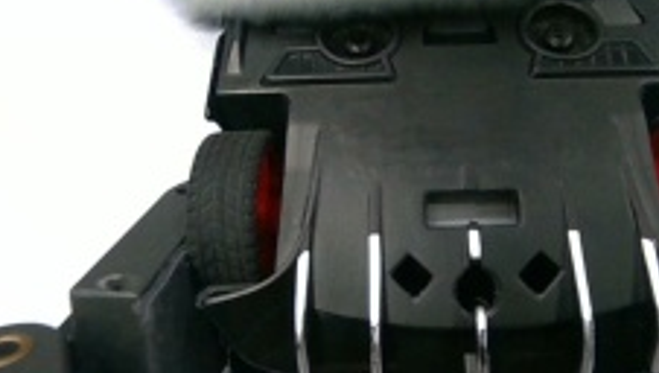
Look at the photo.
> Which one's nearer, point (62, 199) or the car at (476, 179)?
[A] the car at (476, 179) [B] point (62, 199)
A
> quick check: point (497, 74) or point (83, 74) closer to cam?
[A] point (83, 74) [B] point (497, 74)
B
> is the camera less than 10 centimeters away from point (266, 129)
[A] Yes [B] No
A
